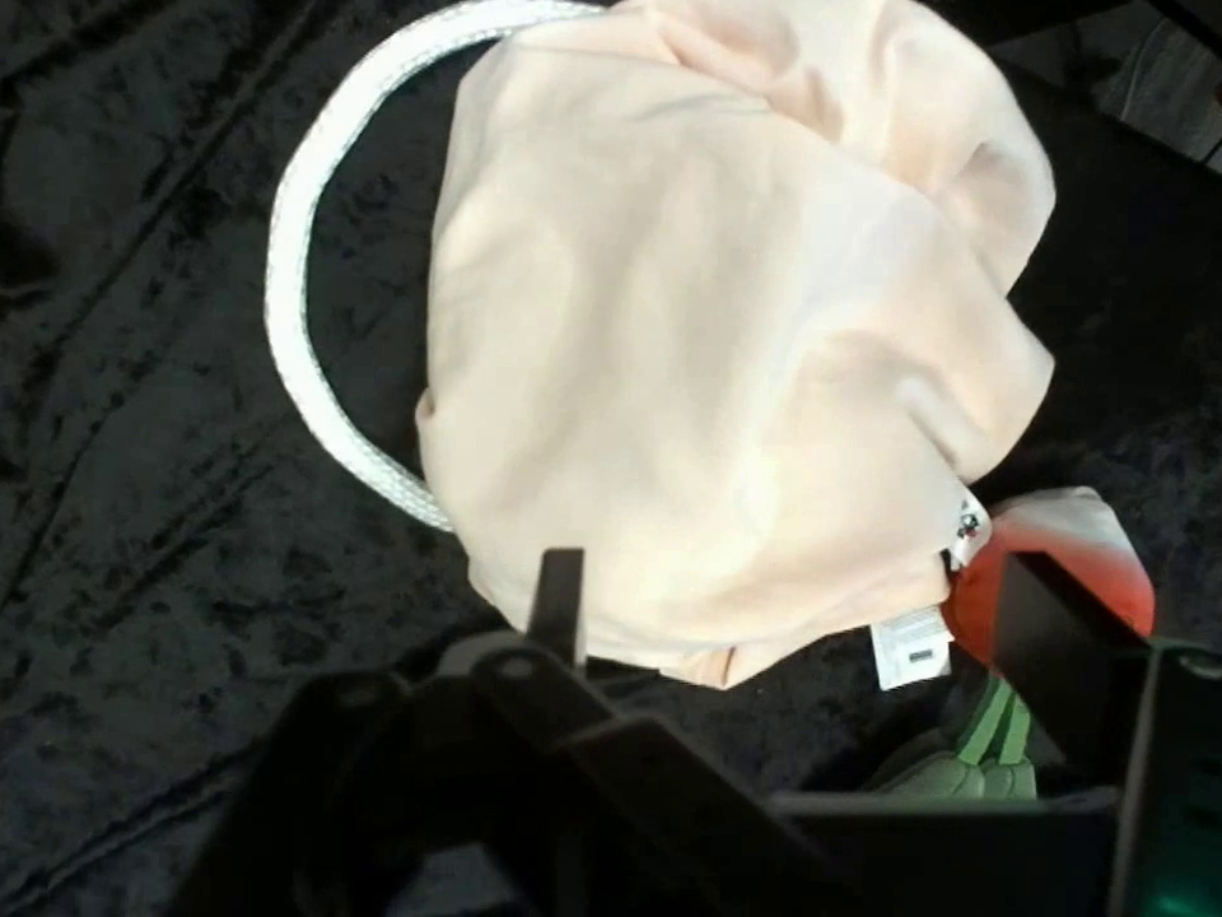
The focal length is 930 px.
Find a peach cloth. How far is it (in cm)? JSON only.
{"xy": [695, 331], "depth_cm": 28.3}
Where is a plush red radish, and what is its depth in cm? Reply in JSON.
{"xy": [1102, 569], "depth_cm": 34.1}
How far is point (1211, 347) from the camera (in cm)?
38.0
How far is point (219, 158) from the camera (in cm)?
32.7
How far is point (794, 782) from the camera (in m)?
0.43
